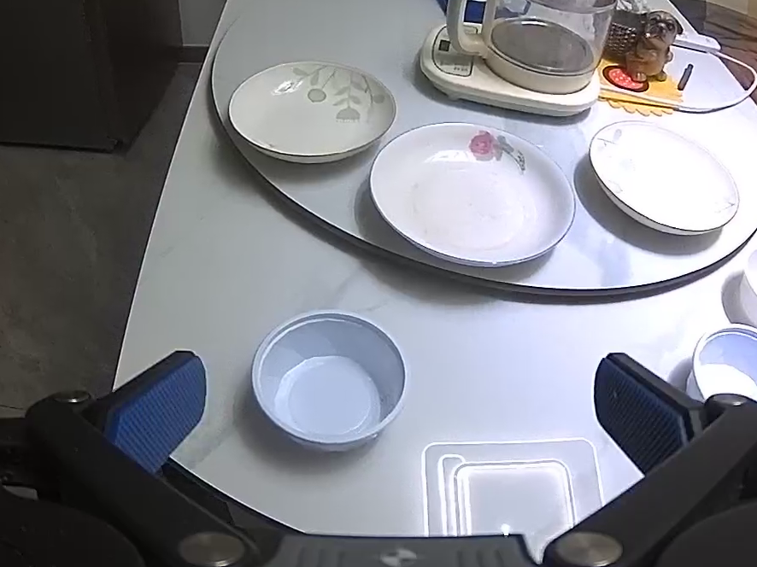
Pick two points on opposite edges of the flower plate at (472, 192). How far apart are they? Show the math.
Actual size ≈ 20.8 cm
Opposite edges: (368, 176), (573, 217)
Size in pixels = √((573 − 368)² + (217 − 176)²) = 209 px
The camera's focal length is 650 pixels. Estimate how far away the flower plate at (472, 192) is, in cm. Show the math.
Distance from the camera = focal length × actual size / size in pixels = 650 × 20.8 / 209 = 64.7 cm
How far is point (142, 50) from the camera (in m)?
1.88
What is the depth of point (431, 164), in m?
0.70
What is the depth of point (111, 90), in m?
1.74
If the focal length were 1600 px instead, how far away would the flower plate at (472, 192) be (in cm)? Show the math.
Distance from the camera = focal length × actual size / size in pixels = 1600 × 20.8 / 209 = 159.2 cm
